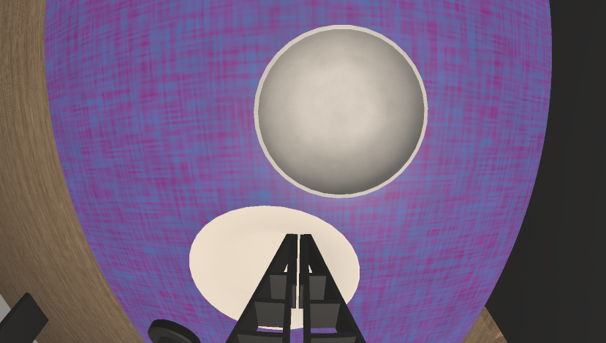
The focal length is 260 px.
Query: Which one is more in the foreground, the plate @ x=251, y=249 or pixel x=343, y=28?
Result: Pixel x=343, y=28
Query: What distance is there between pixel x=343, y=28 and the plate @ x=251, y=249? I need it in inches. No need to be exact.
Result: 9 in
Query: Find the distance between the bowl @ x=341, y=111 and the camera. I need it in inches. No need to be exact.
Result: 8 in
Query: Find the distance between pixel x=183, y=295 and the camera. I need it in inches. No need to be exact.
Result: 12 in
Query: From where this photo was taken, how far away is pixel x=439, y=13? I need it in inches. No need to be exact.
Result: 7 in
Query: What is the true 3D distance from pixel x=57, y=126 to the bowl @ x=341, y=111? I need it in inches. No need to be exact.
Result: 13 in
